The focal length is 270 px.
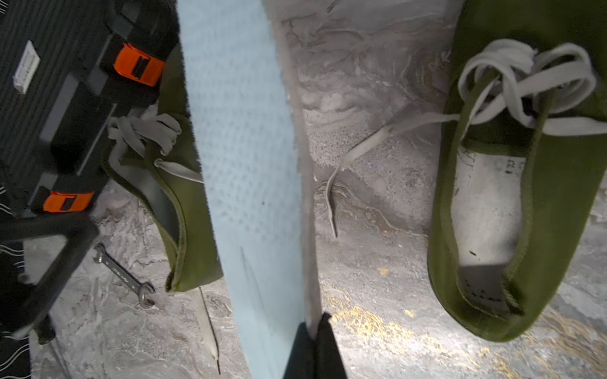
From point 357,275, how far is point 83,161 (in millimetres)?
393

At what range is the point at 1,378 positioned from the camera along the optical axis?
562 millimetres

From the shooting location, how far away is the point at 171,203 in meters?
0.28

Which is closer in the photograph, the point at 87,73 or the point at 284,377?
the point at 284,377

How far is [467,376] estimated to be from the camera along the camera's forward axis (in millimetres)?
214

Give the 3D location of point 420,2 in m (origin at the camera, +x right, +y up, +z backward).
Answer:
(0.105, 0.156, -0.231)

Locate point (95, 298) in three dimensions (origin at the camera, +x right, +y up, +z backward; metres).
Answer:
(-0.332, -0.163, -0.446)

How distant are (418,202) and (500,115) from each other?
9.3cm

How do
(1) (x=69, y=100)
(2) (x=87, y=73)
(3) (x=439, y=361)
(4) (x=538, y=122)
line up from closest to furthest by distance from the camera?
(4) (x=538, y=122)
(3) (x=439, y=361)
(2) (x=87, y=73)
(1) (x=69, y=100)

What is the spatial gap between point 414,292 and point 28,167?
1.678ft

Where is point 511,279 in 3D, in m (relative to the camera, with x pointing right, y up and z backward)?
(0.137, -0.055, -0.168)

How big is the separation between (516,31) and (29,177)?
0.56 m

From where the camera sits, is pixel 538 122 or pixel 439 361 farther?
pixel 439 361

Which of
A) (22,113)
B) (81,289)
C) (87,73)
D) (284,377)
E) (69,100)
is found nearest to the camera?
(284,377)

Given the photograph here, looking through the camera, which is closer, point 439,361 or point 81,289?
point 439,361

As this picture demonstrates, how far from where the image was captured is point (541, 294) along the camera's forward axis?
157 millimetres

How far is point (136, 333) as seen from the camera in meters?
0.40

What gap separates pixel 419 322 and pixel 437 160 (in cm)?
13.4

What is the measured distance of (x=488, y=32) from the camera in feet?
0.57

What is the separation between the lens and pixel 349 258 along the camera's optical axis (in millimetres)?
258

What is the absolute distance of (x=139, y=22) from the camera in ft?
1.00

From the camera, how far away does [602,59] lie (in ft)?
0.47

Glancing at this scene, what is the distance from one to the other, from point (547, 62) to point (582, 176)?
6.4cm
